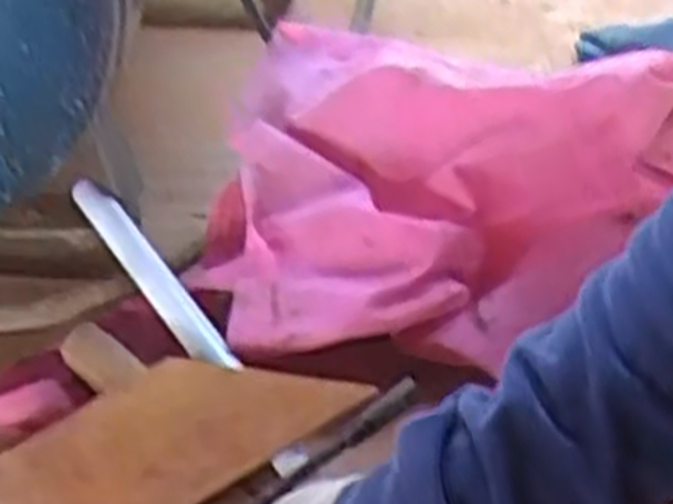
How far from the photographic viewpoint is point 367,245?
68.1 cm

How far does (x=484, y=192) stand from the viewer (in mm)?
686

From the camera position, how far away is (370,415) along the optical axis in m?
0.614

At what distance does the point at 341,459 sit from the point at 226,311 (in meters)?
0.127

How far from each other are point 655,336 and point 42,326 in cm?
39.2

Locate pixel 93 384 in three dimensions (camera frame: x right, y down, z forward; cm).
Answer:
(-13.5, 7.5, 68.2)

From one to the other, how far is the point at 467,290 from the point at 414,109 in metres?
0.113

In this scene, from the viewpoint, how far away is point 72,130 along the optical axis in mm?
673

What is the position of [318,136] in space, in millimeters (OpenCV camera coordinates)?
(-10, -71, 755)

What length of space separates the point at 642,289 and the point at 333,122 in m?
0.340

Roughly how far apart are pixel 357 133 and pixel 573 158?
143 mm

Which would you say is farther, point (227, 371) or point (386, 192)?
point (386, 192)

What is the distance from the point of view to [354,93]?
0.738 meters

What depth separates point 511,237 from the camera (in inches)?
27.59

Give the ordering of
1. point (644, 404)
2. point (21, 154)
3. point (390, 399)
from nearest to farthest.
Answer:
point (644, 404) < point (390, 399) < point (21, 154)

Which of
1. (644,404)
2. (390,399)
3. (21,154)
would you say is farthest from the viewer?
(21,154)

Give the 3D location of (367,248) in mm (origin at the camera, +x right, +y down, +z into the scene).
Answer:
(18, -2, 681)

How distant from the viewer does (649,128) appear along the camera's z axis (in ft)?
2.169

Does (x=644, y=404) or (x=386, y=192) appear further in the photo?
(x=386, y=192)

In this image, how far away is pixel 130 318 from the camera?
72.0cm

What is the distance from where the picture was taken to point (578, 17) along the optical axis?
108.5 centimetres

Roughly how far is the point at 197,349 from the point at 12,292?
6.54 inches

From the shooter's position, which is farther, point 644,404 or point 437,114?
point 437,114
